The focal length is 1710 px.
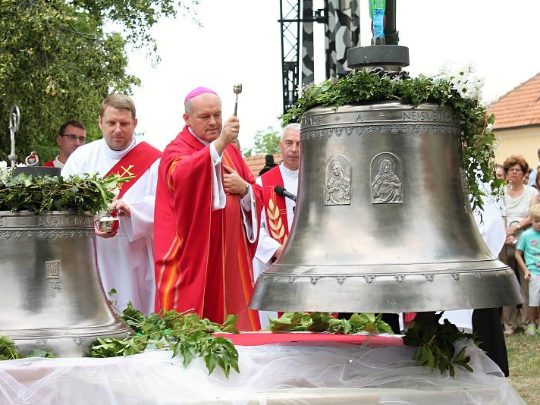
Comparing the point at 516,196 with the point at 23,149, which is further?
the point at 23,149

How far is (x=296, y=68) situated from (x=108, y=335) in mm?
20974

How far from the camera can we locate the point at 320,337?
8610 millimetres

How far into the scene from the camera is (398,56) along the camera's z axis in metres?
7.11

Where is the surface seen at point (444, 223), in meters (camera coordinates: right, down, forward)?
(0.70, 0.08, 6.91)

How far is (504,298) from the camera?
6.61 meters

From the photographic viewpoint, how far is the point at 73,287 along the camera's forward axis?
7.32 meters

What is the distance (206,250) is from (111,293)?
2.75 m

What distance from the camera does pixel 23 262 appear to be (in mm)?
7189

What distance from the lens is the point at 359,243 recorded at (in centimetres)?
677

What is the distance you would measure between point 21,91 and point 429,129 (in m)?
18.3

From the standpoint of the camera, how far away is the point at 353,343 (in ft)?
26.5

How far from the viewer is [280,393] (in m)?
6.91

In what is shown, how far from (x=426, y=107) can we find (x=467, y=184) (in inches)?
23.9

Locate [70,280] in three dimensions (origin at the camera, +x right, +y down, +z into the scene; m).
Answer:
(-0.85, 0.33, 7.31)

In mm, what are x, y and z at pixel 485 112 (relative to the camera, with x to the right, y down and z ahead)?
(913, -380, 7253)

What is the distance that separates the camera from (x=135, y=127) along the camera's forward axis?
13.1m

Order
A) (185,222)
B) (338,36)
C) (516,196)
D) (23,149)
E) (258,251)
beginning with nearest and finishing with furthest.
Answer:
(185,222)
(258,251)
(338,36)
(516,196)
(23,149)

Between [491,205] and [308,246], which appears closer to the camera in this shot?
[308,246]

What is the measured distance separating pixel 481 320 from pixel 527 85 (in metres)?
63.1

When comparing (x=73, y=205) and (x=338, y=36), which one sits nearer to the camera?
(x=73, y=205)

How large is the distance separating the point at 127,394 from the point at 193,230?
4.55 m

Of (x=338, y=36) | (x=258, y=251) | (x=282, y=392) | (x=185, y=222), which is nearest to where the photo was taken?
(x=282, y=392)
